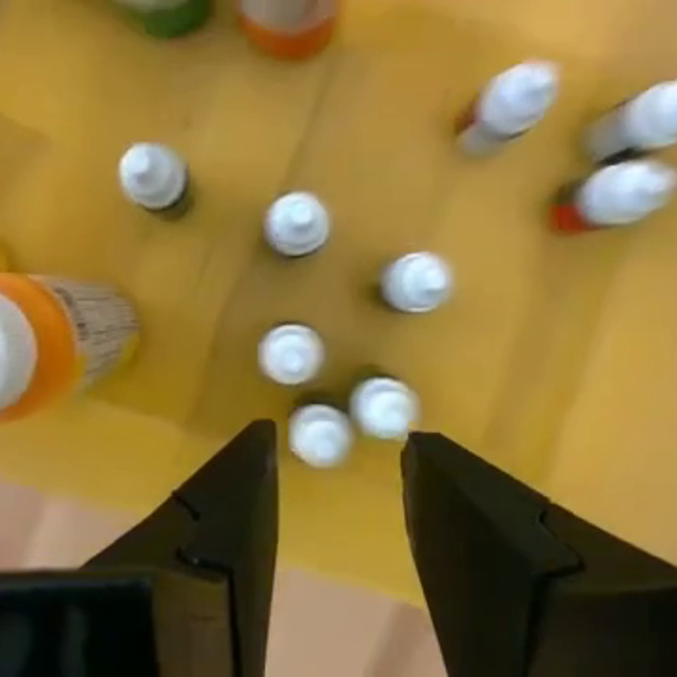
Query: Getting the white cap located at column 294, row 224 to the bottle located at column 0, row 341 means moving it which way on screen, right or left?
Result: Left
Query: To get the white cap located at column 294, row 224 over to the printed label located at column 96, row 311, would it have to go right or left in the image?
Result: Left
Query: Which way in the image, up or down, should the robot move the bottle to put it at the white cap located at column 294, row 224?
Result: Up
Query: Will moving the gripper forward by 0.1 m undershoot the printed label at the fingertips? Yes or no?
Result: No
